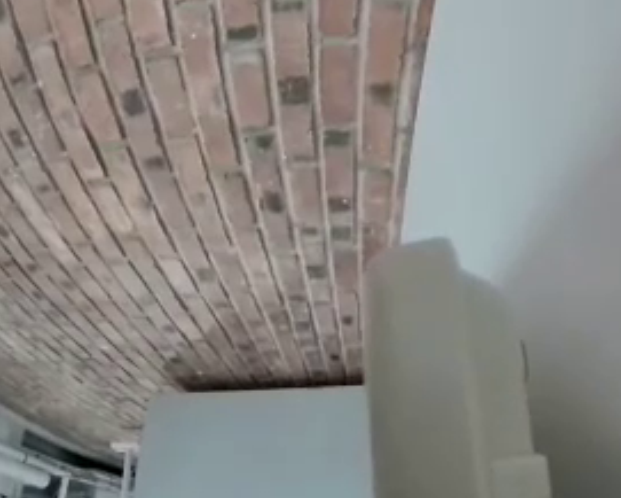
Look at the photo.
front-most of point 557,152, point 340,448 ... point 557,152
camera depth of point 397,196 ... 0.59 meters
point 239,405-point 569,143 closer to camera ... point 569,143
viewer distance to point 404,115 ... 0.49 meters
